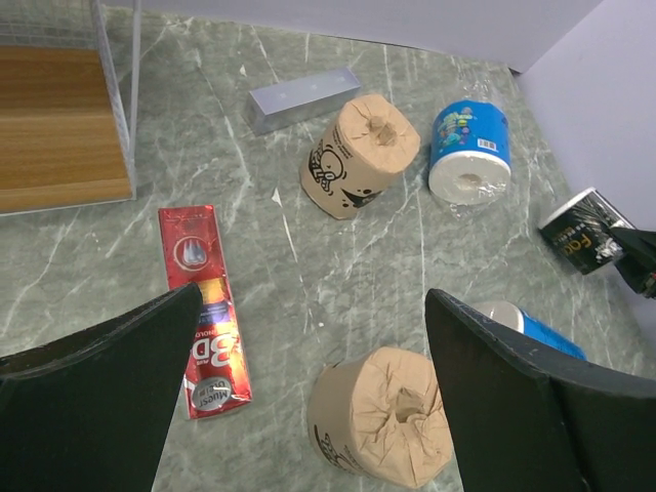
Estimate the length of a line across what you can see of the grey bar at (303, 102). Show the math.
Actual size: about 5.4 cm
Edge pixels: (295, 79), (309, 119)
Size in the image = sqrt((309 - 295)^2 + (119 - 79)^2) = 42 px
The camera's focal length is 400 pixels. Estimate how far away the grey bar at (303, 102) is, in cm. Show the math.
Depth = focal length * actual size / size in the image = 400 * 5.4 / 42 = 51.4 cm
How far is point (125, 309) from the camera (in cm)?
37.6
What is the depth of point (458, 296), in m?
0.548
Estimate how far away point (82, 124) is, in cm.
41.3
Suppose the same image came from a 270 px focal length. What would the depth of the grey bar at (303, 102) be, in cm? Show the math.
Depth = focal length * actual size / size in the image = 270 * 5.4 / 42 = 34.7 cm
